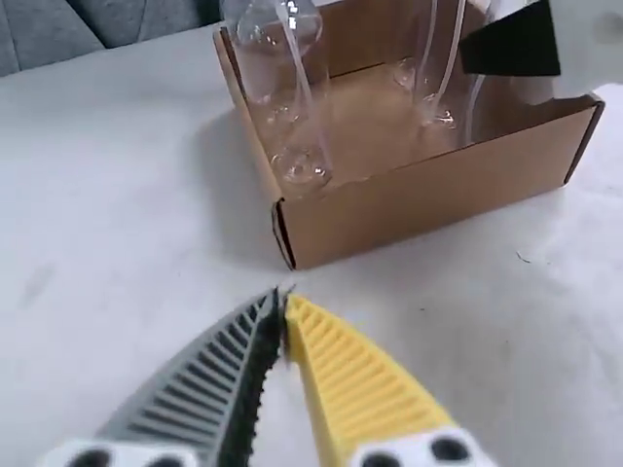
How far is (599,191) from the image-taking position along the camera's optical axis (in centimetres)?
26.5

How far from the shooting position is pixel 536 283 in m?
0.23

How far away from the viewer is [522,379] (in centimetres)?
20.6

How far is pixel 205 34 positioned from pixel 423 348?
0.39m

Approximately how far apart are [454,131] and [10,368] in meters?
0.31

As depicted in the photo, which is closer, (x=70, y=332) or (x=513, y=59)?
(x=513, y=59)

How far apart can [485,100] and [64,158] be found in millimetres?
324

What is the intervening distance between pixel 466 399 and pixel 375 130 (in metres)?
0.20

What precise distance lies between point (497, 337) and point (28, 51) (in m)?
0.48

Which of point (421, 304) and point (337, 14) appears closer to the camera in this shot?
point (421, 304)

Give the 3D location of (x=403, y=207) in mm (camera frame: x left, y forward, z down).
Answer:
(-49, 240, -15)

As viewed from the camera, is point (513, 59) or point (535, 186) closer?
point (513, 59)

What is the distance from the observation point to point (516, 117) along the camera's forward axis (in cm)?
26.7

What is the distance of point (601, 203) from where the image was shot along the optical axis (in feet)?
0.85

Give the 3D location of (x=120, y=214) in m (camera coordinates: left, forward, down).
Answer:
(0.136, 0.308, -0.014)

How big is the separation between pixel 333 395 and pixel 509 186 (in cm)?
20.3

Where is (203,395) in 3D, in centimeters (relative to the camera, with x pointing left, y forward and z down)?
(2.2, 9.0, 3.3)

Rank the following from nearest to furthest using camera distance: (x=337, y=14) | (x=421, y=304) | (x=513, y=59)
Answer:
(x=513, y=59), (x=421, y=304), (x=337, y=14)

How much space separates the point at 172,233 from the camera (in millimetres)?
288

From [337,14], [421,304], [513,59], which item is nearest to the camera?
[513,59]

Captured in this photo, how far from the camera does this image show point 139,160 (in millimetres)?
344

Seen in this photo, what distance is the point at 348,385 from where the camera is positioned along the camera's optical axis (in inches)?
3.79

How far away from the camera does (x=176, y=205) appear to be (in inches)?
12.02
